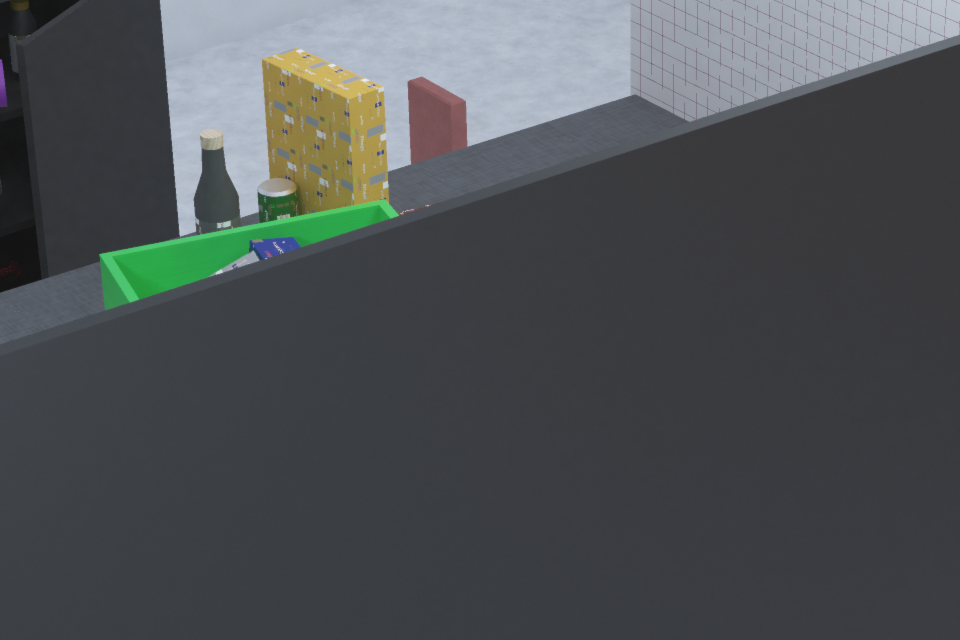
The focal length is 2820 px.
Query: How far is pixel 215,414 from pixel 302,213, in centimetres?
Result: about 110cm
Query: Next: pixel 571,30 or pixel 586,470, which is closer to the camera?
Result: pixel 586,470
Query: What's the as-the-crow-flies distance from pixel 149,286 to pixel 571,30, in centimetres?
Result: about 354cm
